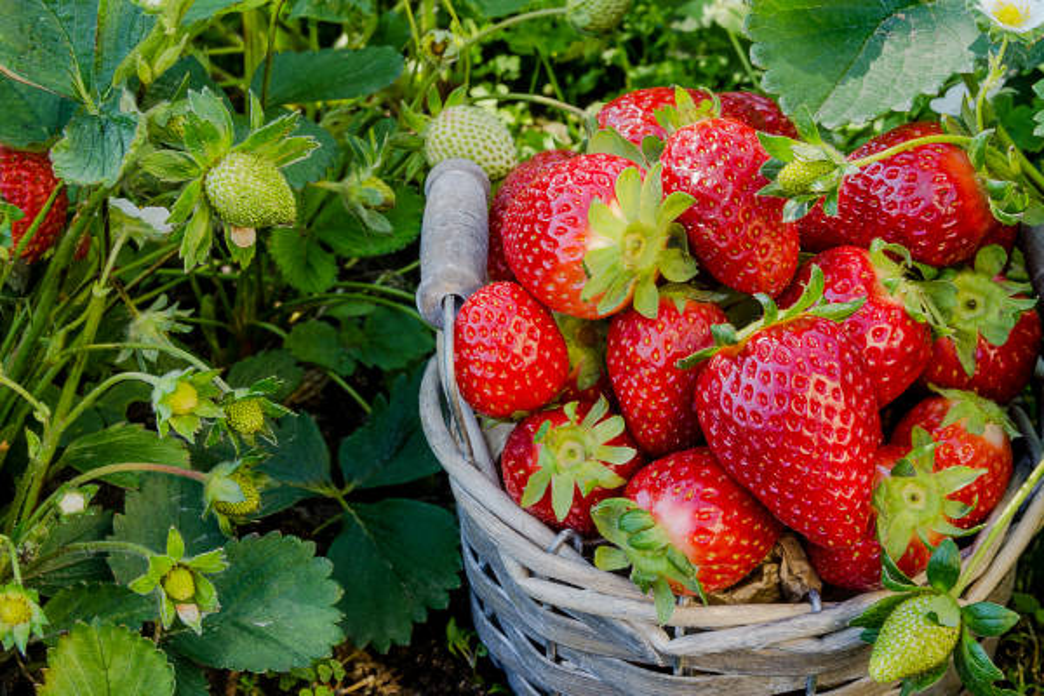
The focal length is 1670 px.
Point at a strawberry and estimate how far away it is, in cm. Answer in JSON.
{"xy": [794, 418], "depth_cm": 35.9}
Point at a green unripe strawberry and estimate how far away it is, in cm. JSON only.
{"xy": [470, 140], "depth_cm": 44.6}
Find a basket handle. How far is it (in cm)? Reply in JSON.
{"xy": [453, 235], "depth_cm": 40.5}
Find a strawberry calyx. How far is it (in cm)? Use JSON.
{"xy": [776, 317], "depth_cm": 36.2}
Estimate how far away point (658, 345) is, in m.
0.381
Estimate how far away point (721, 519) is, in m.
0.367
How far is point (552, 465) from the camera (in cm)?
37.7
